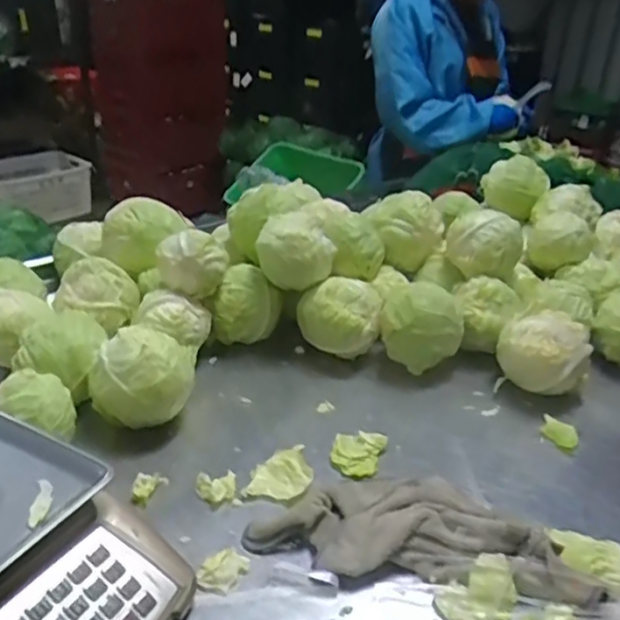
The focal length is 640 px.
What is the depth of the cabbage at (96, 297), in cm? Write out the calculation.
Edges: (63, 274), (137, 309)
True span ≈ 12.6 cm
Span in the image = √((137 - 63)² + (309 - 274)²) = 82 px
Distance = focal length · true span / span in the image = 640 · 12.6 / 82 = 98.3 cm
